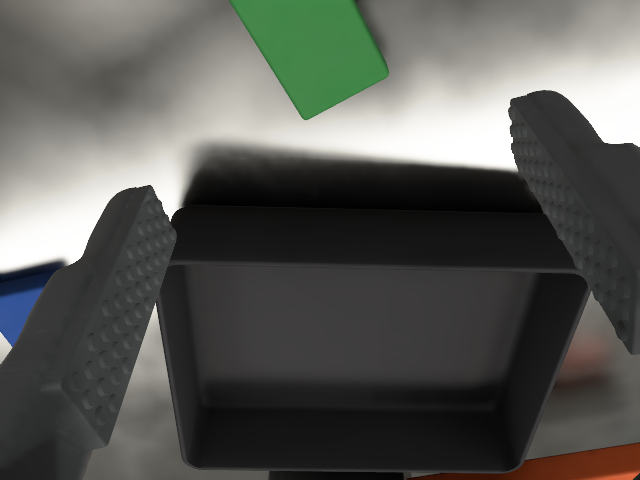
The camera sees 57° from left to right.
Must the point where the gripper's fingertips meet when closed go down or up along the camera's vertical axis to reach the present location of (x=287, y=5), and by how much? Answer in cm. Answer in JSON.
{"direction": "up", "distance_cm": 6.6}

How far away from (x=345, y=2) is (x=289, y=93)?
0.039m

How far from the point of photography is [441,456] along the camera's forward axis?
0.319m

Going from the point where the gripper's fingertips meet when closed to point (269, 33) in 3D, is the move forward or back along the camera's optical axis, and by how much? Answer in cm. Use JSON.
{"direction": "forward", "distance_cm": 7.6}

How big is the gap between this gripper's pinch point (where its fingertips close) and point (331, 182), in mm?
128

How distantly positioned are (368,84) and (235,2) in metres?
0.056

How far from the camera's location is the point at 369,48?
0.700 feet

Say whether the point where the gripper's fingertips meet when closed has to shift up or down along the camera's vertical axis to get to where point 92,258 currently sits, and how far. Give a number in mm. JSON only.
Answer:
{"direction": "down", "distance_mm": 19}

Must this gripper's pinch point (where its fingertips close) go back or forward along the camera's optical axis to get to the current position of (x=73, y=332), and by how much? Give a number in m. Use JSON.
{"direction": "back", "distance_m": 0.038}

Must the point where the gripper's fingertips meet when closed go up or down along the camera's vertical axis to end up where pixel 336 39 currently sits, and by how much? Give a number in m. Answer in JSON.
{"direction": "up", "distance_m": 0.057}

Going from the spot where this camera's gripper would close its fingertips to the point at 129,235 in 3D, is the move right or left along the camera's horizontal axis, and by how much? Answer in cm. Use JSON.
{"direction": "left", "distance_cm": 4.1}

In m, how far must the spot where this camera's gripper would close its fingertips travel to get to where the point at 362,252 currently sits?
0.107

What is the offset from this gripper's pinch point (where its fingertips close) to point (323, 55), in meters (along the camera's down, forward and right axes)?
(-0.052, 0.081, -0.001)

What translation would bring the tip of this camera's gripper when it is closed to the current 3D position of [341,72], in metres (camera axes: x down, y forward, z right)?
(-0.047, 0.084, 0.005)

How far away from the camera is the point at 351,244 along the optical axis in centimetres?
24.2

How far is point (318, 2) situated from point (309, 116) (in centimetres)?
4.3

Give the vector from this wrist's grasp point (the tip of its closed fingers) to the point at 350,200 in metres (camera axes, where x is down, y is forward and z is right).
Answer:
(-0.003, 0.133, 0.011)

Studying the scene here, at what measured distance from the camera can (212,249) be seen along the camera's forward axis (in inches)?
9.29

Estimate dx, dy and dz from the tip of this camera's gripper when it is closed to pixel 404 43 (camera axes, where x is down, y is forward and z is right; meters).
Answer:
(-0.060, 0.092, 0.030)

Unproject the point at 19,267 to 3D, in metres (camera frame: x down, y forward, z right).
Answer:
(0.013, 0.287, -0.147)
